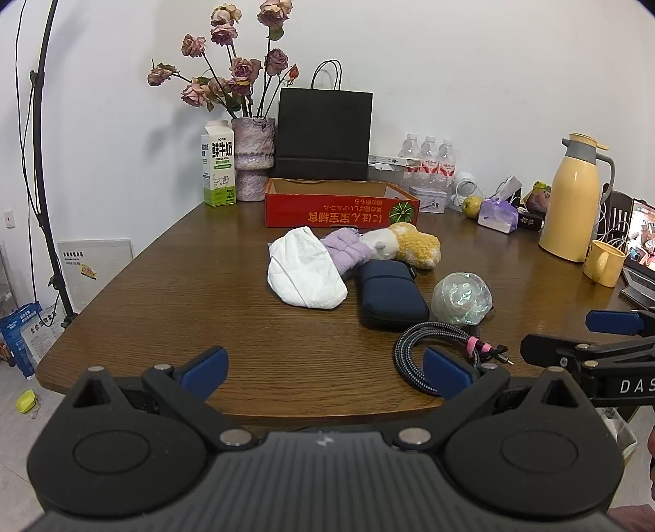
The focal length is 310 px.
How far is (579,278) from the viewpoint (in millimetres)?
474

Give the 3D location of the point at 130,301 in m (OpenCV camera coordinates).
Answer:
(-0.248, 0.036, 0.330)

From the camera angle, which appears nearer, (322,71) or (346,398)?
(346,398)

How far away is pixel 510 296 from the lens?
397mm

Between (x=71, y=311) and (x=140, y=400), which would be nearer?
(x=140, y=400)

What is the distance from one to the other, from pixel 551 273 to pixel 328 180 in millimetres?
598

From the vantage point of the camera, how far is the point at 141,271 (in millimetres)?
405

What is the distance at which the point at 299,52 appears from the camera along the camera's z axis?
2.415ft

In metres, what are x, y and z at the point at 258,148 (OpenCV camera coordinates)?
(-0.179, -0.329, 0.751)

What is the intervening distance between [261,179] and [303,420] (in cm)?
71.6

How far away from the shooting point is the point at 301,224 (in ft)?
2.003

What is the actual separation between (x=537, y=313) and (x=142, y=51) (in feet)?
4.067

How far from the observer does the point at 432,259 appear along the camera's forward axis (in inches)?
16.86

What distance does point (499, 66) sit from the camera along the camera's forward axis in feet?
2.447

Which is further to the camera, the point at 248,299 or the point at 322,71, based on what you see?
the point at 322,71

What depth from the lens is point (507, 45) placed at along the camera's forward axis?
0.704 meters

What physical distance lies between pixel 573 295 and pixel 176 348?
0.602 m

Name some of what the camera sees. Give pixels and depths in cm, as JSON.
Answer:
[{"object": "black paper bag", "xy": [324, 133], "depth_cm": 75.3}, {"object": "open red cardboard box", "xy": [340, 207], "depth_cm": 60.2}, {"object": "iridescent plastic ball", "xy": [461, 299], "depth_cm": 28.5}, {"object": "white-and-yellow plush toy", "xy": [414, 244], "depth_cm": 44.2}, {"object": "milk carton", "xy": [219, 168], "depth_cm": 72.9}, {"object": "yellow thermos", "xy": [573, 201], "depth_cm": 51.9}]
